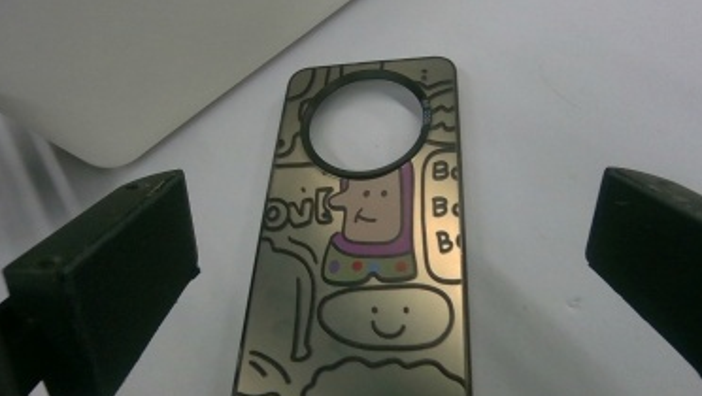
**Question:** What is the depth value of the spot at pixel (540,385)? Answer in m. Roughly is fine.
**Answer:** 0.13 m

**Question:** Quick sanity check: the spot at pixel (661,166) more than 0.3 m out from the camera?
**Answer:** No

**Question:** camera to the spot at pixel (661,281) distance pls
Answer in m. Roughly is fine.
**Answer:** 0.07 m

**Question:** Between the spot at pixel (361,183) and the spot at pixel (455,359), how far is it? Answer in m. Roughly is fine.
**Answer:** 0.07 m

